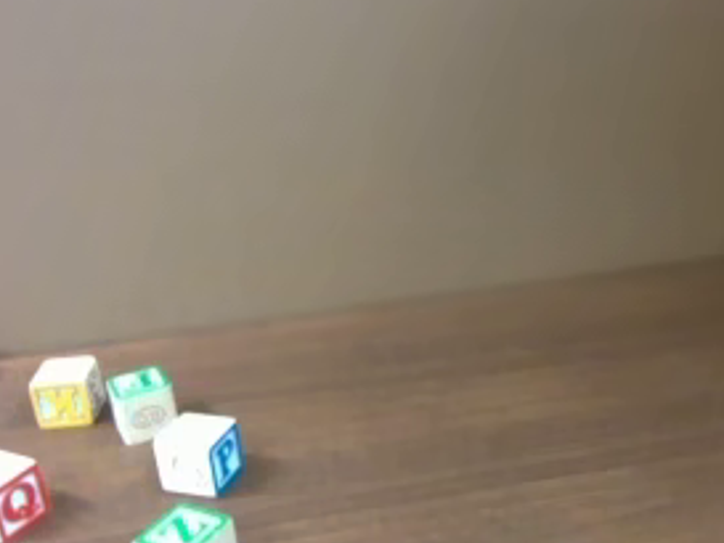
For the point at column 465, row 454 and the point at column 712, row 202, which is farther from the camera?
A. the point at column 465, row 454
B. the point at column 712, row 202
B
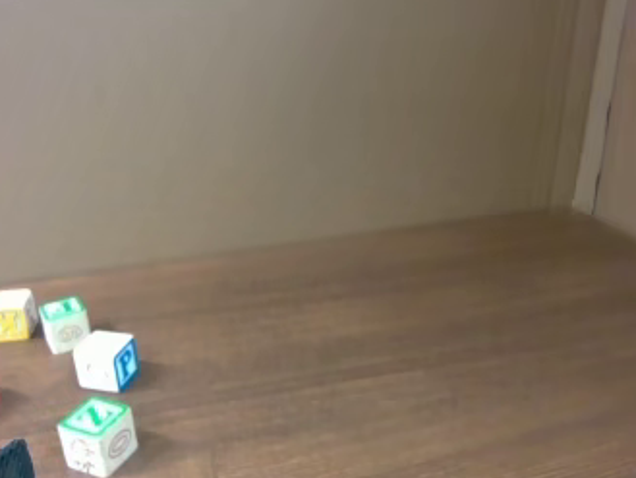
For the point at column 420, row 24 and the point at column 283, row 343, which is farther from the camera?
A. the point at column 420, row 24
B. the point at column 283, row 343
A
